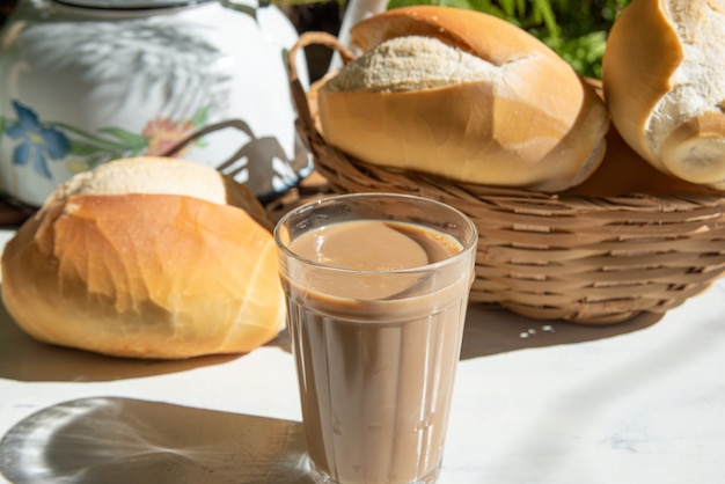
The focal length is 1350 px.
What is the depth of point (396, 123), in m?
0.608
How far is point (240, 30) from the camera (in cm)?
71.3
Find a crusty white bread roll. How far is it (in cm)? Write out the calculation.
Position in the image: (463, 101)
Edge pixels: (331, 78), (605, 133)
Size in the image = √((605 - 331)² + (133 - 78)²) = 279 px
True size ≈ 12.5 cm
Depth = focal length · true size / size in the image = 1350 · 12.5 / 279 = 60.5 cm
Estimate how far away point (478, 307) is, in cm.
66.3
